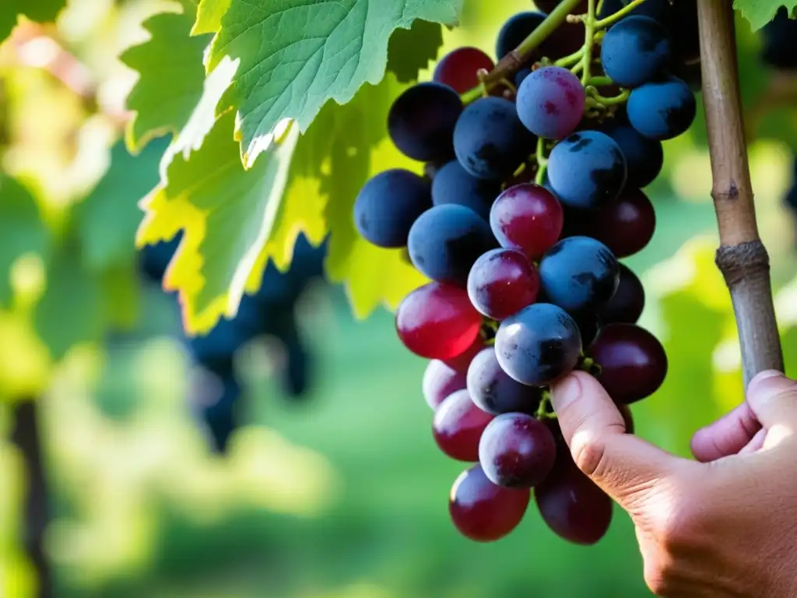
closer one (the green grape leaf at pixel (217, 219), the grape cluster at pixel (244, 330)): green grape leaf
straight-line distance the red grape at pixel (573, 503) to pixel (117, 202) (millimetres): 325
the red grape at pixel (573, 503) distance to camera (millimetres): 386
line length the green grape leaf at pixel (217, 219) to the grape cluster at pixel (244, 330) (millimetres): 342
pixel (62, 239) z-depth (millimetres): 689
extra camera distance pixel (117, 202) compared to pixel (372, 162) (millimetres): 203
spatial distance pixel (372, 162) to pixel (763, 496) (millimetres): 167
